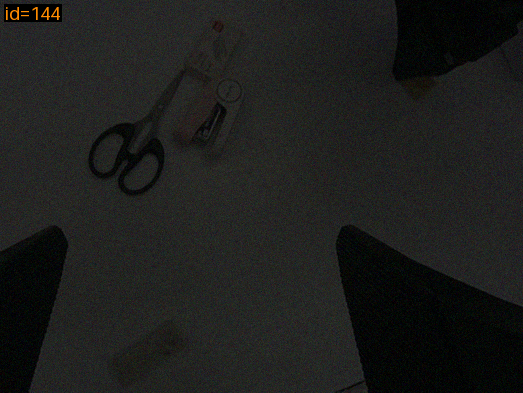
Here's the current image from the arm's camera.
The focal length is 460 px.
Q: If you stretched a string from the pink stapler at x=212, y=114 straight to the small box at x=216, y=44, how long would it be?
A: 65 millimeters
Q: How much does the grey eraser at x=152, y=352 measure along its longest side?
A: 56 millimeters
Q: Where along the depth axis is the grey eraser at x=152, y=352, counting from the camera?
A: 335 millimeters
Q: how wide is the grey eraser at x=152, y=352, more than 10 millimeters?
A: yes
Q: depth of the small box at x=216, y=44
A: 389 millimeters
